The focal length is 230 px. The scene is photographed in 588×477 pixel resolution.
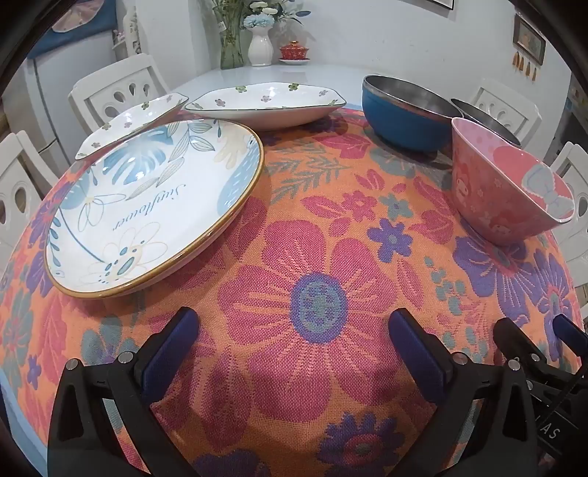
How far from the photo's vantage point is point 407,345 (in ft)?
0.27

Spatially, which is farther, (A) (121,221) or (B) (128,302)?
(A) (121,221)

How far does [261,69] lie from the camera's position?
0.57 m

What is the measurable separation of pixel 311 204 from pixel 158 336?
0.404 feet

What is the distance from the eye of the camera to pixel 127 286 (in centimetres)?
8.4

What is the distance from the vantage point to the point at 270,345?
9.9cm

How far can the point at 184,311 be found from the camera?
0.312 ft

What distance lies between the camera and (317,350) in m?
0.10

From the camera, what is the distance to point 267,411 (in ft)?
0.26

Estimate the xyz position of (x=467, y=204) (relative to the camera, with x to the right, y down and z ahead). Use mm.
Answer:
(139, -32, 136)

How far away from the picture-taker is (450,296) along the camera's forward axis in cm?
11.1

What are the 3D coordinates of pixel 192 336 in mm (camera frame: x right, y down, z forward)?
(-48, 44, 95)

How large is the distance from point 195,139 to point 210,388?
21.4cm

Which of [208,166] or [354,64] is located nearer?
[208,166]

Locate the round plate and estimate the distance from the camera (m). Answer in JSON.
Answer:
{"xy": [154, 205], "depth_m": 0.151}

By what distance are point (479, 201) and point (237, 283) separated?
0.17 meters

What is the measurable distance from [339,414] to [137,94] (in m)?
0.80
